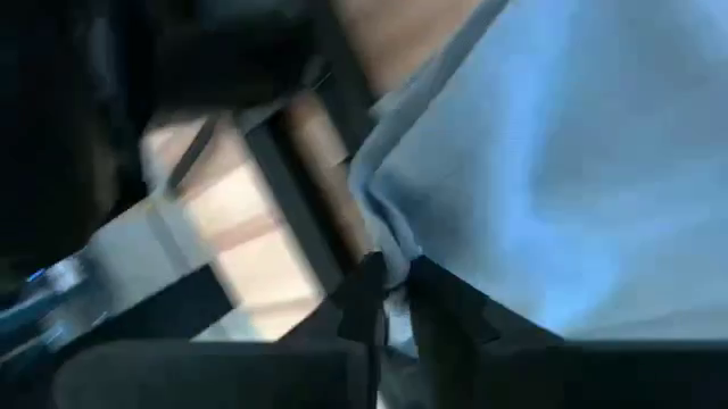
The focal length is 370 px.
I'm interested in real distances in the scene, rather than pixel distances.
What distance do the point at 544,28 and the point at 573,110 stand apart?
2.6 centimetres

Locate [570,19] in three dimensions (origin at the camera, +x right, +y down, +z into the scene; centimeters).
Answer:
(5.7, -5.3, 10.3)

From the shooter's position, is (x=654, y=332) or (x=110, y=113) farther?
(x=654, y=332)

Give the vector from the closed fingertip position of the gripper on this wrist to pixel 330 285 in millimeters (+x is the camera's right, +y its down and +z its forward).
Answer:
(-29, 20, 77)

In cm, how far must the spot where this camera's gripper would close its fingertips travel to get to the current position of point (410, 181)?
2.9

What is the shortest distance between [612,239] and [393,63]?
10.5cm

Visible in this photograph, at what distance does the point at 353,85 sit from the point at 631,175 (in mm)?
102

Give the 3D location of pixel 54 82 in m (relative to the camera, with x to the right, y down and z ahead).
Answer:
(-0.052, -0.021, 0.061)

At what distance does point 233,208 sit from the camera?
0.238 m

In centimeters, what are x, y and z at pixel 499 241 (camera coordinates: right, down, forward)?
(4.6, 1.1, 12.7)

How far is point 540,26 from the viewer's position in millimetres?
104

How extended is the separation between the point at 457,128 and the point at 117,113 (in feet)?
0.292

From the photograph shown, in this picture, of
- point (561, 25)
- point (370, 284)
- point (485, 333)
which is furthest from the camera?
point (561, 25)

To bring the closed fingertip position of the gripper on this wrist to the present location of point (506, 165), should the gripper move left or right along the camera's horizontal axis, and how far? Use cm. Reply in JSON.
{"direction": "right", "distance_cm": 3.5}

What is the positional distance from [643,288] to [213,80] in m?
0.153

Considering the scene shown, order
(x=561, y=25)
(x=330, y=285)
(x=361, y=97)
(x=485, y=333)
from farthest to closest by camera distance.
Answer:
(x=330, y=285) → (x=361, y=97) → (x=561, y=25) → (x=485, y=333)

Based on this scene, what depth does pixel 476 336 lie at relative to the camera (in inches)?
2.41

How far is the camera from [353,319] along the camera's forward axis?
0.215 ft

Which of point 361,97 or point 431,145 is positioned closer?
point 431,145

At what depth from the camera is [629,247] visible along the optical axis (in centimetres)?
11.8

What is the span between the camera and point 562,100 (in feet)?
0.361

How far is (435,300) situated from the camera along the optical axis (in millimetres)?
80

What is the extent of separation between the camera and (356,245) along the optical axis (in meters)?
0.179

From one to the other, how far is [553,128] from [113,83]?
114 mm

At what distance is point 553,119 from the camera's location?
112 mm

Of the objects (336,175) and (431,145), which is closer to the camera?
(431,145)

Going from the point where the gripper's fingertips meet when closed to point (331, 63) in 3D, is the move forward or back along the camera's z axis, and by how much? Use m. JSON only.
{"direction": "forward", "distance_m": 0.035}
